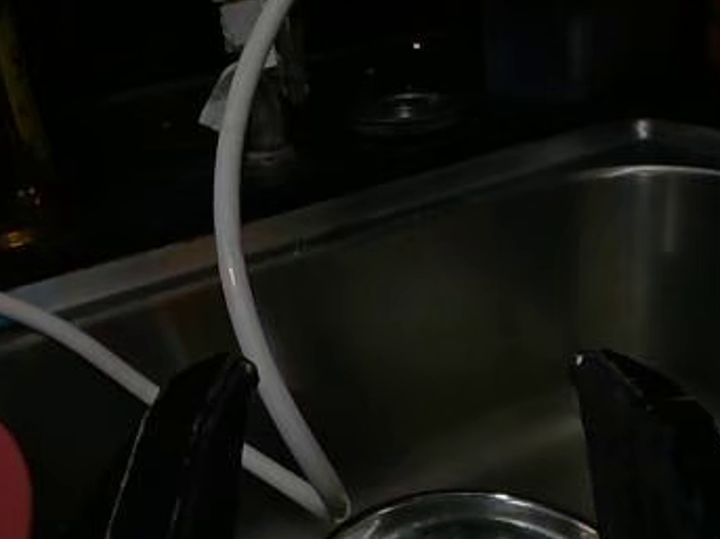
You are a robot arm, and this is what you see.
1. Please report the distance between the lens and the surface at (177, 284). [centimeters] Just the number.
43.6
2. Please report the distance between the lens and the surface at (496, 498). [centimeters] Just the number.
42.7
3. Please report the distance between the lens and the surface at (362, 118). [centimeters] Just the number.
54.1
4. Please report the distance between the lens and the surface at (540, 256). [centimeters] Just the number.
51.5
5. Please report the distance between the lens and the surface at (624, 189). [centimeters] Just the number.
52.5
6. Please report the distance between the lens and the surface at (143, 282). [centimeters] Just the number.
43.1
